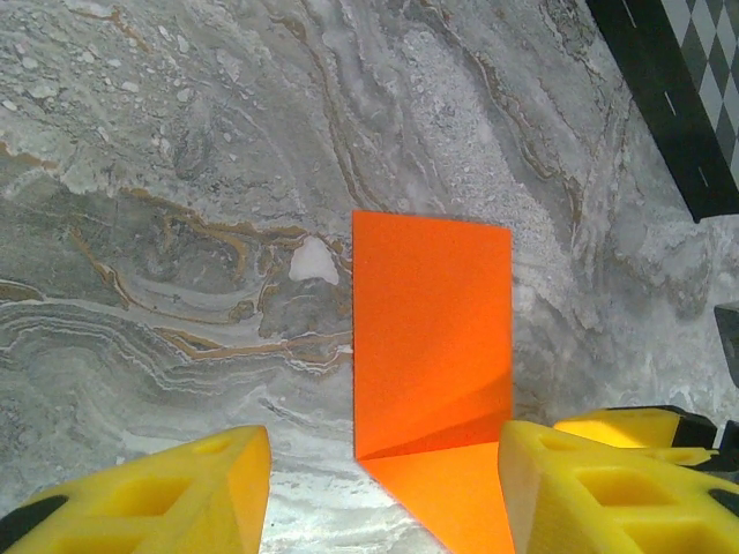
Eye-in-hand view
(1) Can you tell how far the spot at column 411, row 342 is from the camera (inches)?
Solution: Approx. 7.9 in.
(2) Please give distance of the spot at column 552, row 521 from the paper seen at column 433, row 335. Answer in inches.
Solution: Approx. 5.7 in.
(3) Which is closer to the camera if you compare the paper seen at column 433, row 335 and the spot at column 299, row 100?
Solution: The spot at column 299, row 100.
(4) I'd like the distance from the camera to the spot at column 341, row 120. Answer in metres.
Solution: Approx. 0.185 m.
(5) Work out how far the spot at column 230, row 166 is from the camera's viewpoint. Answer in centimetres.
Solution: Approx. 15.6 cm.
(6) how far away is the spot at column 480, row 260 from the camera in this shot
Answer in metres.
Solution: Approx. 0.233 m.
